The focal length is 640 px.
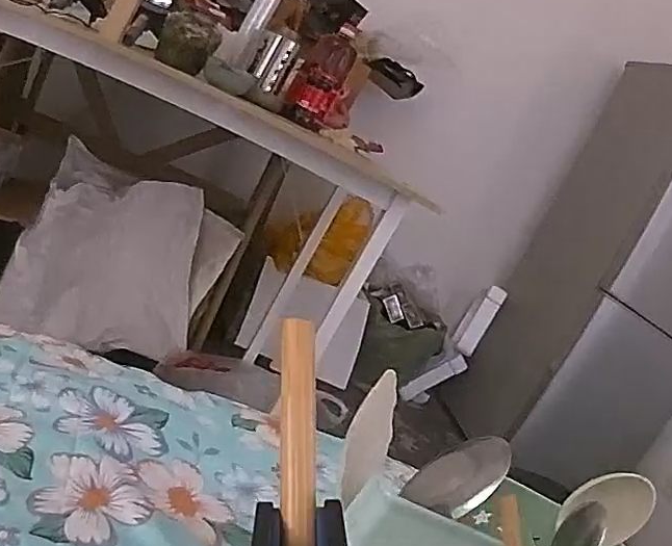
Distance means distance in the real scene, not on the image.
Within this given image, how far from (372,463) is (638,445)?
227.1 centimetres

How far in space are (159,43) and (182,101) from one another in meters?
0.378

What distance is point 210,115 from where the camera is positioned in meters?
1.004

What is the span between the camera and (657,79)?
211.1 cm

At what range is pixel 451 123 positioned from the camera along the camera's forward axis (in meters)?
2.335

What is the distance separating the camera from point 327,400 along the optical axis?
1568 millimetres

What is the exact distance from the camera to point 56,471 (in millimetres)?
324

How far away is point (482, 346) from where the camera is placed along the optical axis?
96.06 inches

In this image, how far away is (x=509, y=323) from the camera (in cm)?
233.9

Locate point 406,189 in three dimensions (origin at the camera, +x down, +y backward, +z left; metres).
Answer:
(-0.136, -1.032, -0.114)

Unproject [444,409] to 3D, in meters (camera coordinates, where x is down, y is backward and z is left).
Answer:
(0.531, -2.471, -0.434)

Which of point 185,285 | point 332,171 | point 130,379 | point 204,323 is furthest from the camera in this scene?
point 204,323

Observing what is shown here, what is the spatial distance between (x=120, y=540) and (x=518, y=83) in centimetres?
236.1

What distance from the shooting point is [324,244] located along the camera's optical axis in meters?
2.017

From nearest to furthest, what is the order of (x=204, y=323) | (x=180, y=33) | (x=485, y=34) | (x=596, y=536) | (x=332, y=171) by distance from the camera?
(x=596, y=536) < (x=332, y=171) < (x=180, y=33) < (x=204, y=323) < (x=485, y=34)

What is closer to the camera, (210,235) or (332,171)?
(332,171)

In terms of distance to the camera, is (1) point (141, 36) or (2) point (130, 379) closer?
(2) point (130, 379)

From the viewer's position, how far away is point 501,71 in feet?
7.582

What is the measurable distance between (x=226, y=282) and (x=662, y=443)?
5.707ft

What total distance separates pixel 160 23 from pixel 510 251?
1.673 metres

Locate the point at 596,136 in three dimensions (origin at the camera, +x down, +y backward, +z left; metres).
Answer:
(-0.559, -2.339, -1.020)

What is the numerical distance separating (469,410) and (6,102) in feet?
6.305

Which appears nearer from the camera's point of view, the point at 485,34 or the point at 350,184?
the point at 350,184
